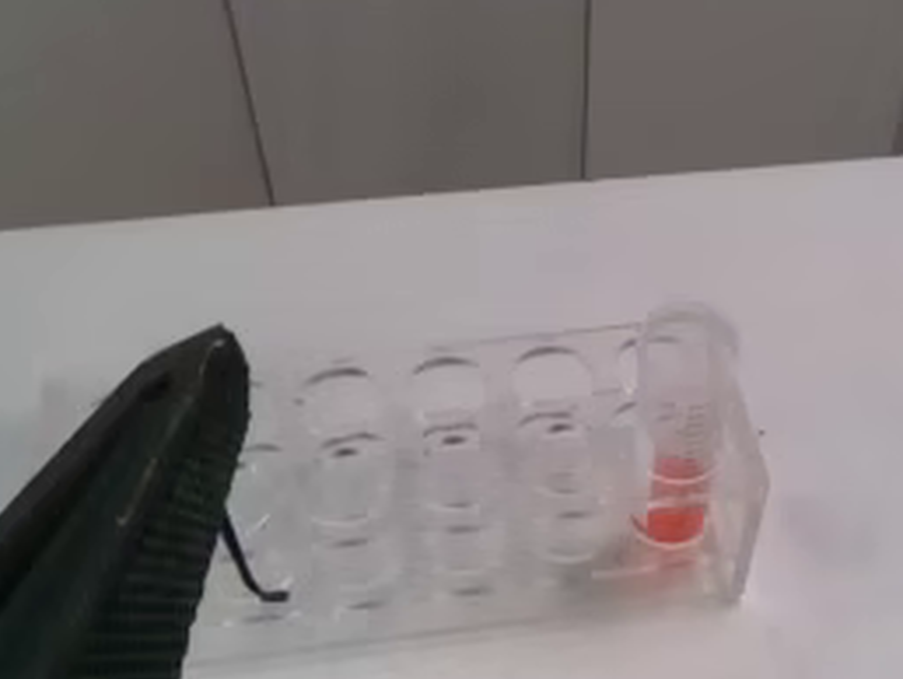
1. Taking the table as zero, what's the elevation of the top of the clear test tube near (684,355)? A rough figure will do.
5 inches
